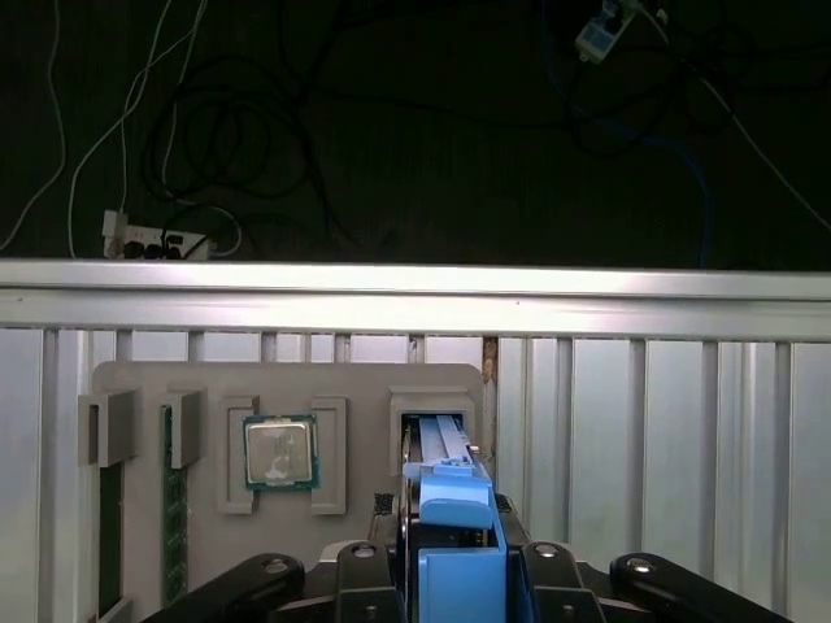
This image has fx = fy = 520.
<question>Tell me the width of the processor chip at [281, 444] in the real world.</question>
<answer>roughly 1.4 inches</answer>
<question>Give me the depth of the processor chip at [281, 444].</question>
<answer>roughly 10.1 inches</answer>
